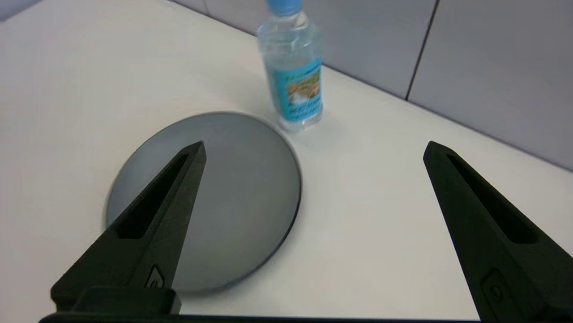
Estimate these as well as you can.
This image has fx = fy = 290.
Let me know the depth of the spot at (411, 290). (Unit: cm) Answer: 26.4
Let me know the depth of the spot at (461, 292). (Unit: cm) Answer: 25.8
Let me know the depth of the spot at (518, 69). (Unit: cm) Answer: 27.1
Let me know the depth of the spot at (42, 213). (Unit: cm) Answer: 35.5
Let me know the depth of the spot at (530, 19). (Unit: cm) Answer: 23.9
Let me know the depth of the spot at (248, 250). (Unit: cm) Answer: 28.7
